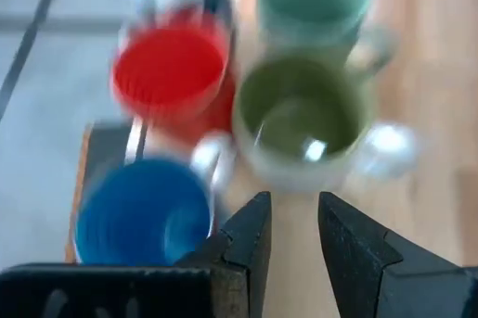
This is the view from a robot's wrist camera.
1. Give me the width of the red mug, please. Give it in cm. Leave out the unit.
7.9
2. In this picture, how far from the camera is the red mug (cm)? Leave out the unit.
23.7
